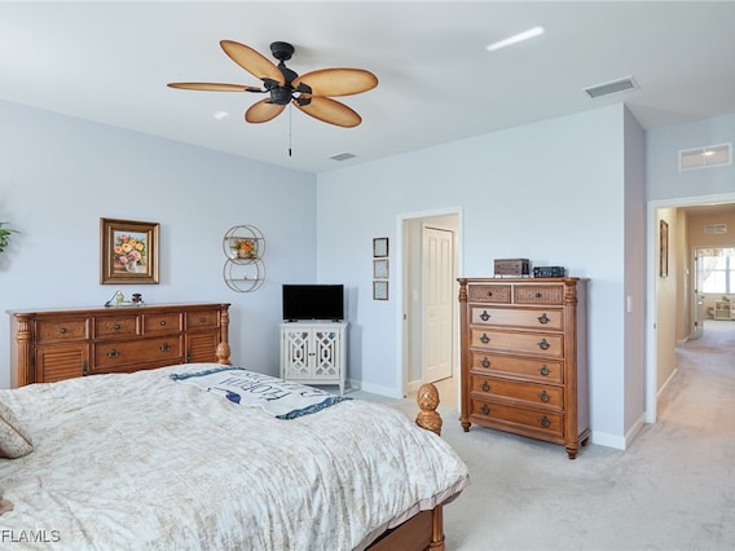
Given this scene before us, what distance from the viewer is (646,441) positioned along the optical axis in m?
3.76

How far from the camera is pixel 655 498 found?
2.79 meters

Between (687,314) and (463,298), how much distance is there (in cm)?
819

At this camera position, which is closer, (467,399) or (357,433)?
(357,433)

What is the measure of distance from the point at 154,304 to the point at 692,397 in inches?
241

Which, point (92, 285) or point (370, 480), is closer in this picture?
point (370, 480)

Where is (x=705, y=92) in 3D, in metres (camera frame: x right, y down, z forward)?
(2.62, -1.42, 3.35)

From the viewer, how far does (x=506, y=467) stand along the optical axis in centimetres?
331

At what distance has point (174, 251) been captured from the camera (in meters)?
4.80

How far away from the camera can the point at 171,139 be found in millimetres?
4727

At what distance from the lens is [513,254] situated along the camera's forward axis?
430cm

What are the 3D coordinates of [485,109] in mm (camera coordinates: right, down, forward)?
(1027, -1438, 3813)

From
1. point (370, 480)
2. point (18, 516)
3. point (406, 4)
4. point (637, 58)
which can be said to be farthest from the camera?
point (637, 58)

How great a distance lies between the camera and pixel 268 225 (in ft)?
18.5

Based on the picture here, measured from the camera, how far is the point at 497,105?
12.2 feet

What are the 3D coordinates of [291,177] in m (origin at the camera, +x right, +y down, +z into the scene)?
(-1.00, -1.29, 5.93)

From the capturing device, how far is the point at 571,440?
344 cm

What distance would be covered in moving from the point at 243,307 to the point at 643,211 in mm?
4425

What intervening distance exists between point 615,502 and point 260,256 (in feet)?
14.3

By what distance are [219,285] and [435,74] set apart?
3.35 metres

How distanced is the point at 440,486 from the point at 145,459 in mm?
1234

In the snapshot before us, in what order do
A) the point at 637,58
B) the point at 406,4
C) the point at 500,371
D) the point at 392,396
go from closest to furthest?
the point at 406,4 < the point at 637,58 < the point at 500,371 < the point at 392,396

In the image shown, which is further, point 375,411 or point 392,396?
point 392,396
